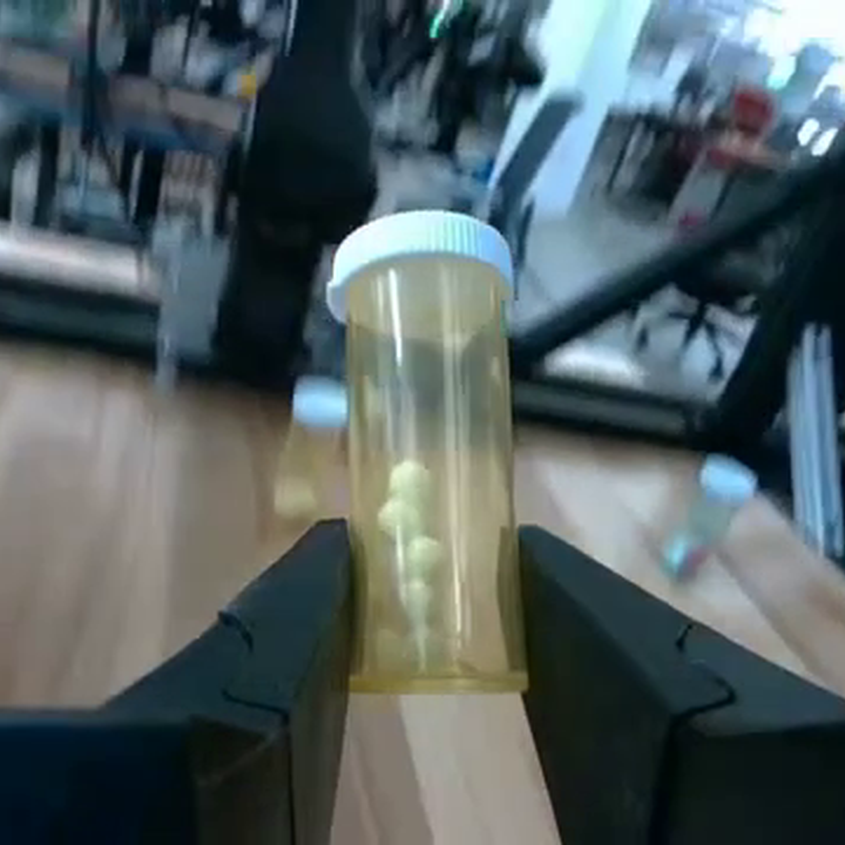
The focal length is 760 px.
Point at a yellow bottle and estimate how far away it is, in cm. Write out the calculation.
Location: (430, 458)
Endpoints: (415, 211), (435, 692)
Span in pixels = √((435 - 415)² + (692 - 211)²) = 481 px
Physical span ≈ 7.1 cm
Depth = focal length × physical span / span in pixels = 760 × 7.1 / 481 = 11.2 cm
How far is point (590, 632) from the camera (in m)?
0.075
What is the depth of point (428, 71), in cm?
154.2
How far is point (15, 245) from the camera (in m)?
0.528
